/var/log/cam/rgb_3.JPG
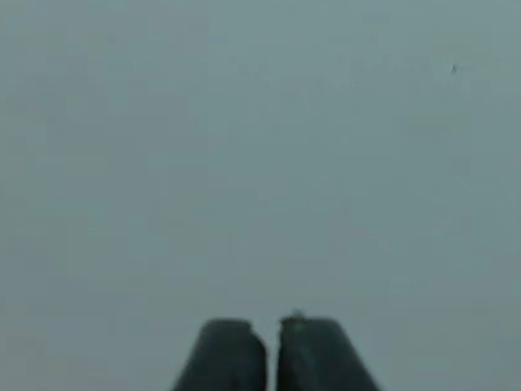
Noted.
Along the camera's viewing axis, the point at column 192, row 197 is 540 millimeters out.
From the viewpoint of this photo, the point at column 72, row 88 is 527 millimeters away.
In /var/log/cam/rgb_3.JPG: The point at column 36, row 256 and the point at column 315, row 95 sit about 154 millimeters from each other.
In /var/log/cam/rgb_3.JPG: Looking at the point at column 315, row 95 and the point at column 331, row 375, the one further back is the point at column 315, row 95.
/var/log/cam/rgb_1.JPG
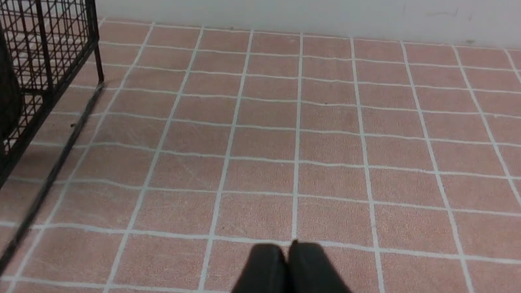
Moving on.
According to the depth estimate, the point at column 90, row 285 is 318 millimeters from the camera.
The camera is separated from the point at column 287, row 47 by 561 millimeters.
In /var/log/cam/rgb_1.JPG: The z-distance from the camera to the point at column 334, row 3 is 571 millimeters.
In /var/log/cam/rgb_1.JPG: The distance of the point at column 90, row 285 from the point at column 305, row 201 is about 138 millimeters.
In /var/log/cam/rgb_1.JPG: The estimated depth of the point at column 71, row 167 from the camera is 399 millimeters.
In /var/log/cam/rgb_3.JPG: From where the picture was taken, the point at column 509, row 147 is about 537 millimeters away.
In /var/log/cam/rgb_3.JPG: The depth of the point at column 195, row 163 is 536 millimeters.
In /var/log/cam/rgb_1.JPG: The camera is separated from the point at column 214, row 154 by 416 millimeters.
